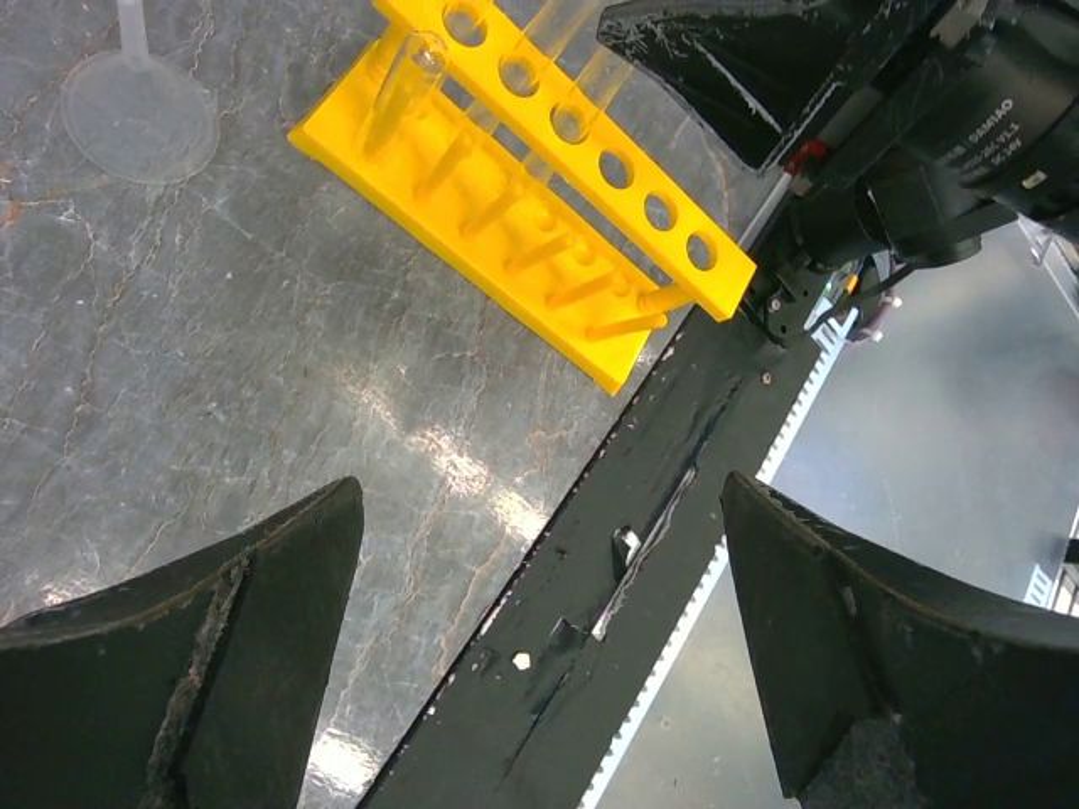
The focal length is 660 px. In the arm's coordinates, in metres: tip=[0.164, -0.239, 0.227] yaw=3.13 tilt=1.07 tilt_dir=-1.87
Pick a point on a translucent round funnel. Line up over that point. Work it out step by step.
Translucent round funnel: at (137, 113)
Spot straight below the gripper: (353, 491)
Offset right in the picture ≈ -0.107 m
Offset up in the picture ≈ 0.178 m
Picture right, in the arm's axes = (cos(yaw), sin(yaw)) = (cos(3.13), sin(3.13)) = (-1.000, 0.012)
Picture up, in the arm's axes = (-sin(yaw), cos(yaw)) = (-0.012, -1.000)
Move = offset right × picture right + offset up × picture up = -0.107 × (-1.000, 0.012) + 0.178 × (-0.012, -1.000) = (0.105, -0.179) m
Target = tip + move = (0.164, -0.239) + (0.105, -0.179) = (0.269, -0.418) m
Length of the move = √(0.105² + (-0.179)²) = 0.208 m
Lined up already (within 0.02 m)? 0.208 ≥ 0.02, so no
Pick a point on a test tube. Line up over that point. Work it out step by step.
Test tube: at (417, 68)
Spot straight below the gripper: (353, 491)
Offset right in the picture ≈ 0.003 m
Offset up in the picture ≈ 0.179 m
Picture right, in the arm's axes = (cos(yaw), sin(yaw)) = (cos(3.13), sin(3.13)) = (-1.000, 0.012)
Picture up, in the arm's axes = (-sin(yaw), cos(yaw)) = (-0.012, -1.000)
Move = offset right × picture right + offset up × picture up = 0.003 × (-1.000, 0.012) + 0.179 × (-0.012, -1.000) = (-0.005, -0.179) m
Target = tip + move = (0.164, -0.239) + (-0.005, -0.179) = (0.159, -0.418) m
Length of the move = √((-0.005)² + (-0.179)²) = 0.179 m
Lined up already (within 0.02 m)? 0.179 ≥ 0.02, so no
